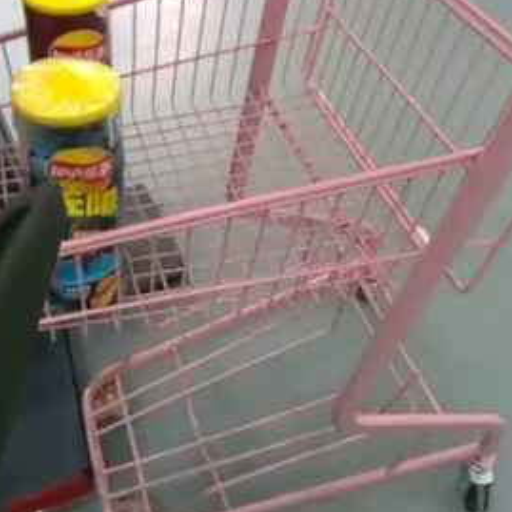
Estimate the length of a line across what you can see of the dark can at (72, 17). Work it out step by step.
Real size ≈ 6.2 cm
Edges: (25, 17), (107, 17)
Apparent size = 107 − 25 = 82 px
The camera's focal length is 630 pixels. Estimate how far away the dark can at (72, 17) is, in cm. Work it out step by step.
Depth = focal length × real size / apparent size = 630 × 6.2 / 82 = 47.6 cm
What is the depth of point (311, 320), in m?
1.180
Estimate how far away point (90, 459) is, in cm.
94.5
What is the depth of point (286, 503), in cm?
88.0
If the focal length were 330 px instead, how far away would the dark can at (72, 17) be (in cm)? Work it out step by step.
Depth = focal length × real size / apparent size = 330 × 6.2 / 82 = 25.0 cm
